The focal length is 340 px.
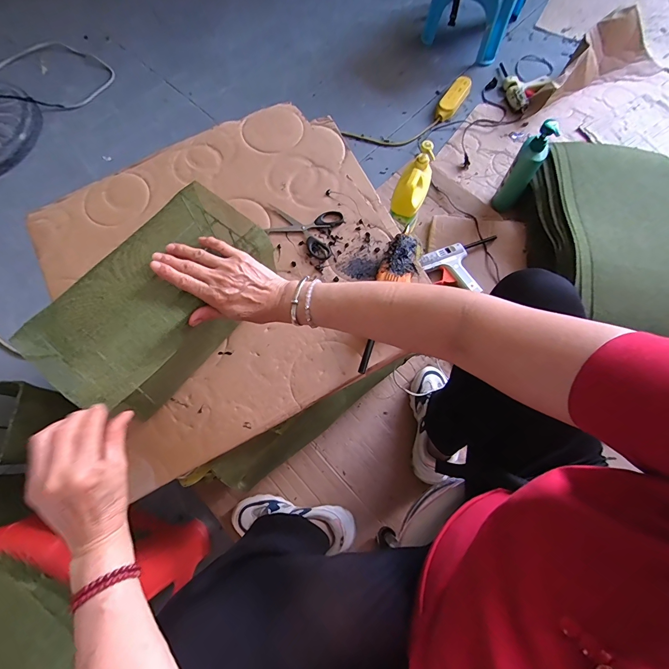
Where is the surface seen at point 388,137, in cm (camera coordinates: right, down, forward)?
(17.9, -65.0, 112.4)

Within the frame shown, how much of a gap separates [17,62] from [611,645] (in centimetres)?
204.6

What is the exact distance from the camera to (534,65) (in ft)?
3.894

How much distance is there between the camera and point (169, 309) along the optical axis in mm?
407

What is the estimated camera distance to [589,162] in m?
0.907

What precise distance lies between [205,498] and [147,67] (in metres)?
1.433

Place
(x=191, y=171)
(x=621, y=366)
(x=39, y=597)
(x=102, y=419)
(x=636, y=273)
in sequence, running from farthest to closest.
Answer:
(x=636, y=273), (x=191, y=171), (x=39, y=597), (x=102, y=419), (x=621, y=366)

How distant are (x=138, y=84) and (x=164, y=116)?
0.187m

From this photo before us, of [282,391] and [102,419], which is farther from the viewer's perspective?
[282,391]

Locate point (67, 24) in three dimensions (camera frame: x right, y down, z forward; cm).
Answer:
(-105.1, -121.9, 134.3)

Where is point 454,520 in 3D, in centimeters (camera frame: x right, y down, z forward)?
(15.2, 23.7, 43.5)

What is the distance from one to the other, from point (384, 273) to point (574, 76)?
115.3 centimetres

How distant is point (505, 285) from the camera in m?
0.504

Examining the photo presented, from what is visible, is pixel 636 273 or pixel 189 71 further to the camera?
pixel 189 71

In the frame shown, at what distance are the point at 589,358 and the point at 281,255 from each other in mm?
468

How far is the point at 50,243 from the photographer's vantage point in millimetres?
598

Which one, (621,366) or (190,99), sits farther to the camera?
(190,99)

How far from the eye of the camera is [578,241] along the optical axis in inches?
31.79

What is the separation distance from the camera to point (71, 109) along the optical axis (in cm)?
116.3

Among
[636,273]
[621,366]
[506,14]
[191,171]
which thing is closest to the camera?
[621,366]

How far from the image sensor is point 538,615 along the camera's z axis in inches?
9.46

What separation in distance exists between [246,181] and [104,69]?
3.570 ft

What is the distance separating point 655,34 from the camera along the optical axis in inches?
48.39
